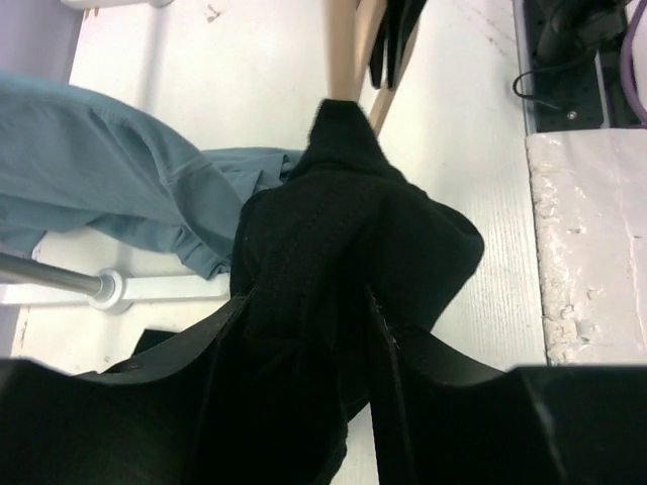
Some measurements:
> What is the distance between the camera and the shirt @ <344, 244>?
12.5 cm
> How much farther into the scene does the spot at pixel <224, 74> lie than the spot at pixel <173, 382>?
52.6 cm
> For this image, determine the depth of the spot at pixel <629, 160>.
43.9 cm
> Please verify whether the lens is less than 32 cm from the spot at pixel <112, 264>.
no
